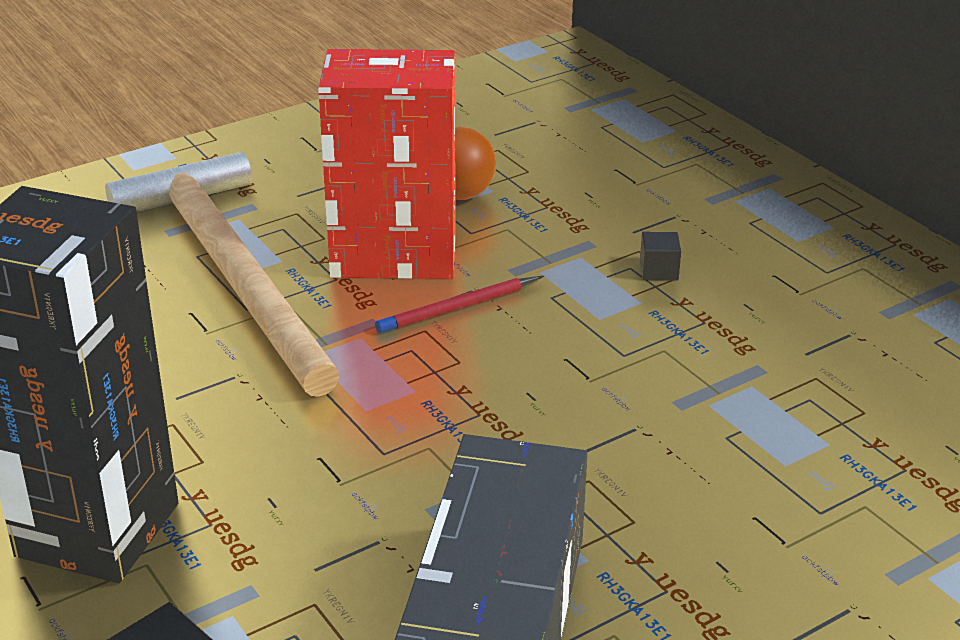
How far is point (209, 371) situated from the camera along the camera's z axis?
39.64 inches

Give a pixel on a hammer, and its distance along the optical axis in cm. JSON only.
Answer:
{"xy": [232, 256], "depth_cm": 107.8}

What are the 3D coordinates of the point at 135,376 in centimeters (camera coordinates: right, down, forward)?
(-18.6, 3.0, 81.6)

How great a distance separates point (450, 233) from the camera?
1.077 metres

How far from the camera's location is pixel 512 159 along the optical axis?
4.092 ft

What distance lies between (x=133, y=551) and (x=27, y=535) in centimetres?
5.9

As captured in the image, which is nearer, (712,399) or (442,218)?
(712,399)

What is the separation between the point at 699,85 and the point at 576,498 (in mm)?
633

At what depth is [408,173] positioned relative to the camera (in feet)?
3.443

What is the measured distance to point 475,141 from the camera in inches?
45.74

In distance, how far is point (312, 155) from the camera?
1251 millimetres

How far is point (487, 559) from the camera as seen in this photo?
2.503ft

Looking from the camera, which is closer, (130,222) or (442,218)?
(130,222)

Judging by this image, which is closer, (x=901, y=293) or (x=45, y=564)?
(x=45, y=564)

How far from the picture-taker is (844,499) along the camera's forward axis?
0.905 meters

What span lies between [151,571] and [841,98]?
0.662 m

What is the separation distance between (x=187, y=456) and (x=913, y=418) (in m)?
0.459

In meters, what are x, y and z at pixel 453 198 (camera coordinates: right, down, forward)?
(-0.019, -0.086, 1.078)

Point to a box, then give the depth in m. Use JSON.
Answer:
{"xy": [79, 386], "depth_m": 0.766}
